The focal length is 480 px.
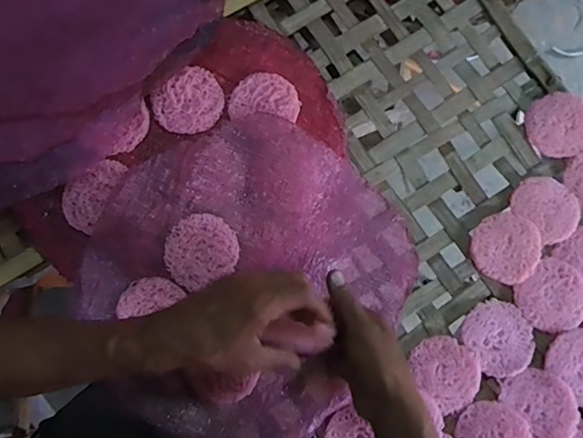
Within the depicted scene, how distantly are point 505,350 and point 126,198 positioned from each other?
1.441 feet

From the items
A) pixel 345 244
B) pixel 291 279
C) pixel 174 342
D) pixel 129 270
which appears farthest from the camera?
pixel 345 244

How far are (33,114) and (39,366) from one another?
0.275 m

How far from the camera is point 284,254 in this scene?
20.80 inches

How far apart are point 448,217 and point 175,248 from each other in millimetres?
314

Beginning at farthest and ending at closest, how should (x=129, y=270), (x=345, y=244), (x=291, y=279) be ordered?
(x=345, y=244) → (x=129, y=270) → (x=291, y=279)

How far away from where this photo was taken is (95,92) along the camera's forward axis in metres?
0.508

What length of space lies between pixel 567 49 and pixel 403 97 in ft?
4.842

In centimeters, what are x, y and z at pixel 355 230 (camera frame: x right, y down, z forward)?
(7.2, 1.3, 55.8)

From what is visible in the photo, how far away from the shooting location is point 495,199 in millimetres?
581

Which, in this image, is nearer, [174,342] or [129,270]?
[174,342]

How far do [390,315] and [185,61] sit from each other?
0.364m

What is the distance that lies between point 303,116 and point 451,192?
19.5 cm

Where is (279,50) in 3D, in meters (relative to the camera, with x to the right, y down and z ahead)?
(-0.015, -0.199, 0.570)

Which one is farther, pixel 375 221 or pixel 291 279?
pixel 375 221

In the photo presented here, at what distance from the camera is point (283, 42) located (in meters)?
0.576

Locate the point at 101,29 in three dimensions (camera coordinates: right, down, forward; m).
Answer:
(-0.219, -0.219, 0.545)

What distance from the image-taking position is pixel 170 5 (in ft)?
1.836

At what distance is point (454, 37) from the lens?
2.001 ft

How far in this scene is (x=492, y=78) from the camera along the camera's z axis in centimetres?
60.3

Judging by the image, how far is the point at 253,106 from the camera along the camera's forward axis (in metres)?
0.544

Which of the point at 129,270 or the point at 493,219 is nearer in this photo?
the point at 129,270

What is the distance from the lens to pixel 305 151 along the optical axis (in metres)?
0.534
